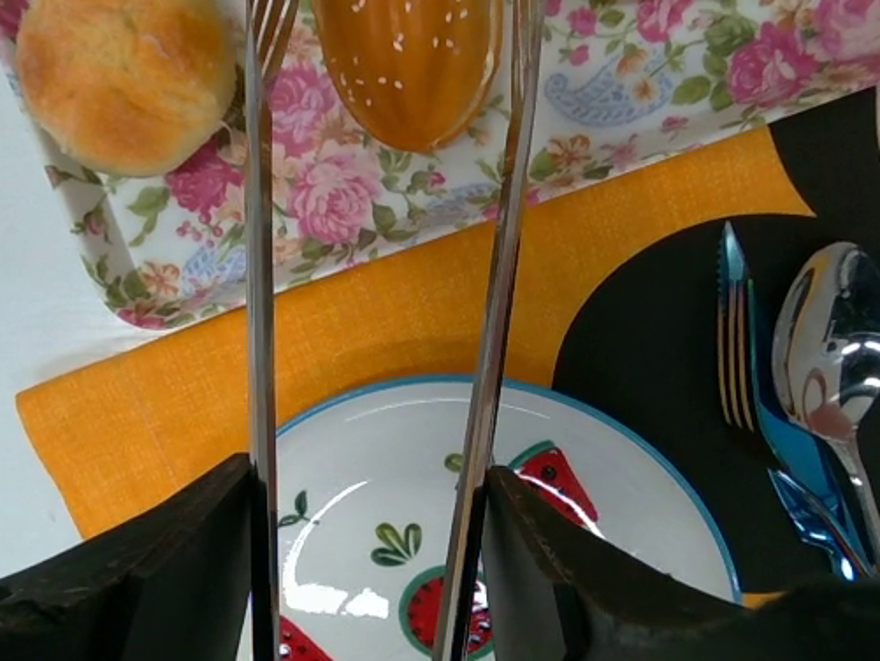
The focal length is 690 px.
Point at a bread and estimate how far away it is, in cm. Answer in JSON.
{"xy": [123, 48], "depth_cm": 20.0}
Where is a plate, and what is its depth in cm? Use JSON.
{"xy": [369, 461], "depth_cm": 24.9}
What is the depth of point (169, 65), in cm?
20.2
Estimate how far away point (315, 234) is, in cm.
24.3
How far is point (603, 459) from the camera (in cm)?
23.9
